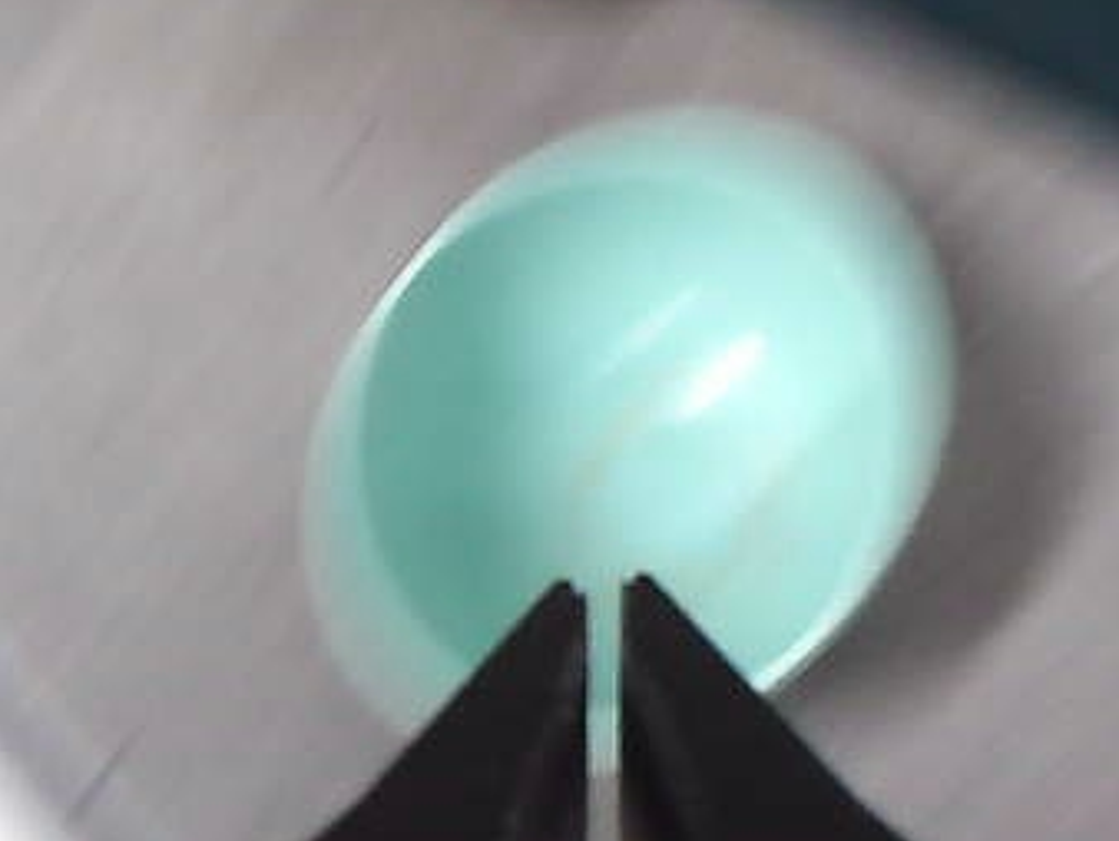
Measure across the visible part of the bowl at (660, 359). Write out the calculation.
Physical size ≈ 16.8 cm
Edge pixels: (368, 699), (883, 184)
Size in the image = √((883 - 368)² + (699 - 184)²) = 728 px
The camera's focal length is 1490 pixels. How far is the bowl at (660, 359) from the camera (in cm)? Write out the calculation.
Distance from the camera = focal length · physical size / size in the image = 1490 · 16.8 / 728 = 34.4 cm
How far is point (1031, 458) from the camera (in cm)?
31.5
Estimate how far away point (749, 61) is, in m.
0.379
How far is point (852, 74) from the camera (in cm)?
36.8
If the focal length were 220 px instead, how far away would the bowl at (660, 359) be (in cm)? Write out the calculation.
Distance from the camera = focal length · physical size / size in the image = 220 · 16.8 / 728 = 5.1 cm
